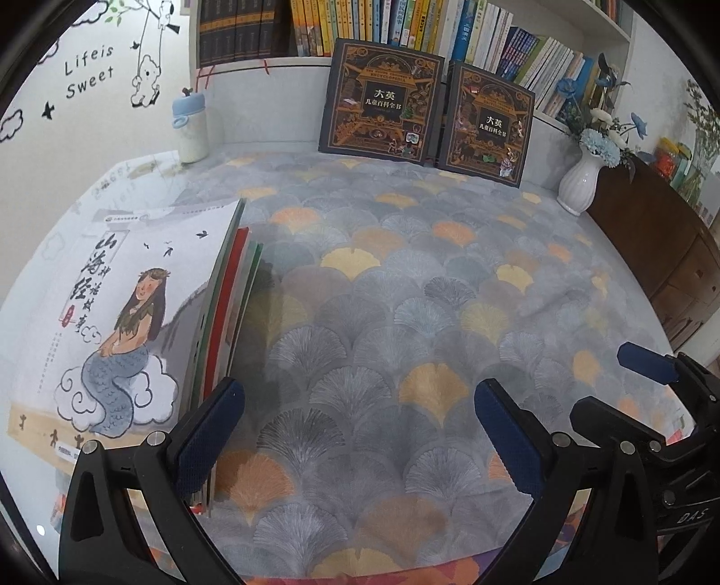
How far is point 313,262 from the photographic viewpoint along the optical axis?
10.44 inches

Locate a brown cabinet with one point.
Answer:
(661,252)

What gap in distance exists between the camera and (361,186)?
0.381 m

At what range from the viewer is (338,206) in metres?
0.334

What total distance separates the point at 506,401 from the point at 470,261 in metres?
0.238

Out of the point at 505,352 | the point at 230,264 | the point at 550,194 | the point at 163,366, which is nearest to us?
the point at 163,366

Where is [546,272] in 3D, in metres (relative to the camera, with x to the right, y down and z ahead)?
(0.252, -0.037, 0.307)

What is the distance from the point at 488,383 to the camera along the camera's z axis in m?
0.101

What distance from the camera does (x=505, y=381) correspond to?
0.204m

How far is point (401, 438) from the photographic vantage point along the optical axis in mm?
170

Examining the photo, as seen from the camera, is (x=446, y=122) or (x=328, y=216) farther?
(x=446, y=122)

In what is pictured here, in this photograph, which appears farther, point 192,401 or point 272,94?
point 272,94

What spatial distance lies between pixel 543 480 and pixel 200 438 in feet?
0.345

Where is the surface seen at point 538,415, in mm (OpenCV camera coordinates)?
(154, 98, 184)

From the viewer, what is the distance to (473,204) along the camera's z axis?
391 mm

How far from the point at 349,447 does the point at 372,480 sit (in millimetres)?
27

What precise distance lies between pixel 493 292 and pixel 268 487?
0.271m

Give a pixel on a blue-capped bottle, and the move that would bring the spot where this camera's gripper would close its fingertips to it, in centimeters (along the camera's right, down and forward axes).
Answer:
(191, 128), offset (-30.2, -34.7, 23.5)

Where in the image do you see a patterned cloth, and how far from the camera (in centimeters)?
(405, 292), 25.4 centimeters

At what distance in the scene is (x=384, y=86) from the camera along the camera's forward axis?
0.386 m
